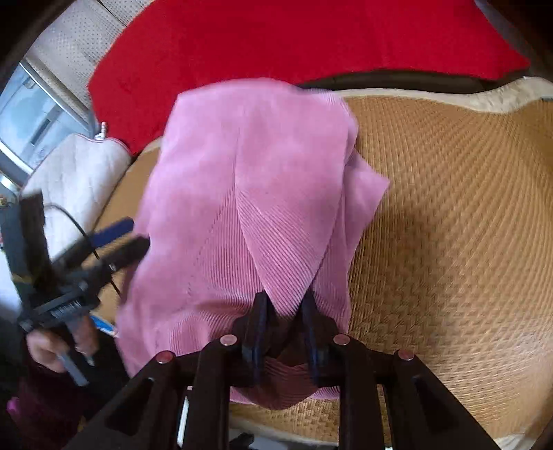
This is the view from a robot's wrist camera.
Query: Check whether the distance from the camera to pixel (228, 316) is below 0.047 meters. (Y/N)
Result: N
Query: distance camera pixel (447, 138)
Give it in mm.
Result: 155 millimeters
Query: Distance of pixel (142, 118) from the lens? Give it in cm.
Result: 47.5 centimeters
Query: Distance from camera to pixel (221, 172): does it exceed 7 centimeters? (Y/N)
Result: Y
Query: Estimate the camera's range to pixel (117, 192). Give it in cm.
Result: 49.4 centimeters
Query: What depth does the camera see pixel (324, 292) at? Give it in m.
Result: 0.111 meters
